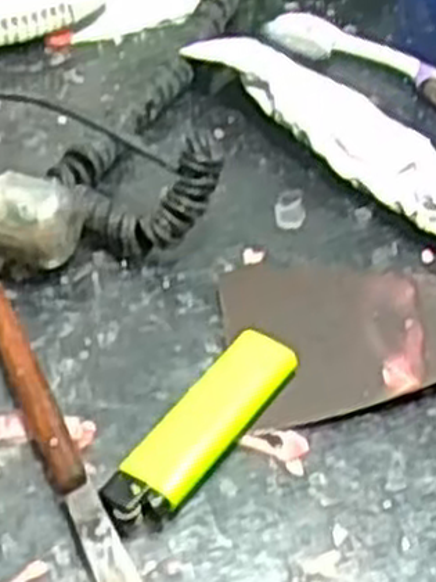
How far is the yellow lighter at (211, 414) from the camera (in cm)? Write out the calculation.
Edge pixels: (281, 344), (117, 520)
Physical span ≈ 7.6 cm
Span in the image = √((281 − 117)² + (520 − 344)²) = 241 px
Focal length ≈ 1080 px
Distance = focal length × physical span ÷ span in the image = 1080 × 7.6 ÷ 241 = 34.1 cm
